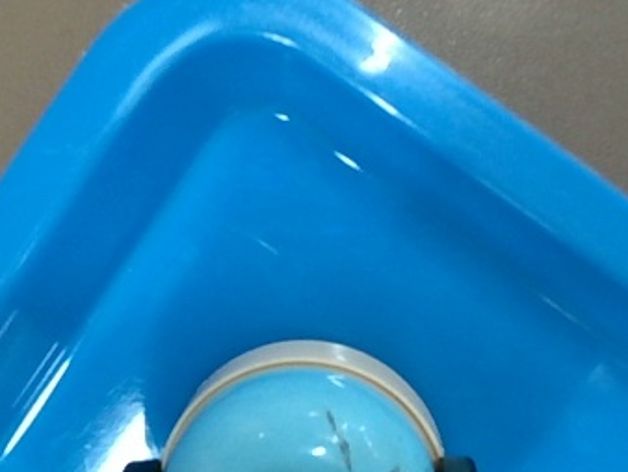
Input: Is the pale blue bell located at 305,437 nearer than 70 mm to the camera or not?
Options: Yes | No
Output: No
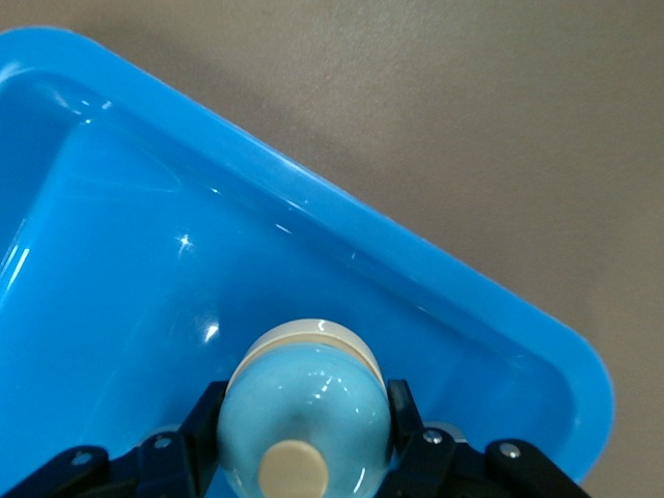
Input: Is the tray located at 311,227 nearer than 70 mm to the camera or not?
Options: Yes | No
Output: No
